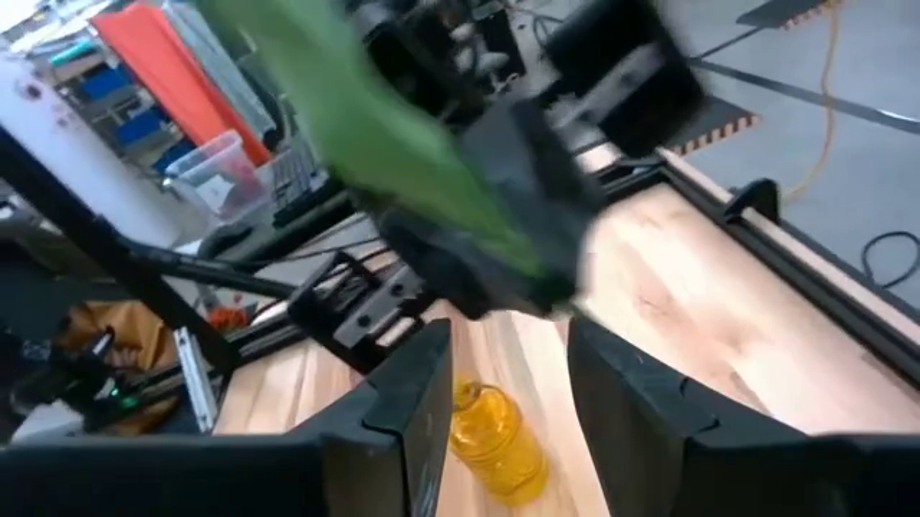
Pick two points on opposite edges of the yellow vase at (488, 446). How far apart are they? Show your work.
Actual span: about 5.8 cm
Edge pixels: (467, 466), (521, 416)
Apparent span = sqrt((521 - 467)^2 + (466 - 416)^2) = 74 px
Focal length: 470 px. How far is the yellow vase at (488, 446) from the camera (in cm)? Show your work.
Depth = focal length * actual span / apparent span = 470 * 5.8 / 74 = 36.8 cm
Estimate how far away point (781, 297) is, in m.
0.447
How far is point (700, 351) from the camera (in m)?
0.441
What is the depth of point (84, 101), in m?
4.090
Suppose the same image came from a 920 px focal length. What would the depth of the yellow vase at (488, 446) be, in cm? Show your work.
Depth = focal length * actual span / apparent span = 920 * 5.8 / 74 = 72.1 cm
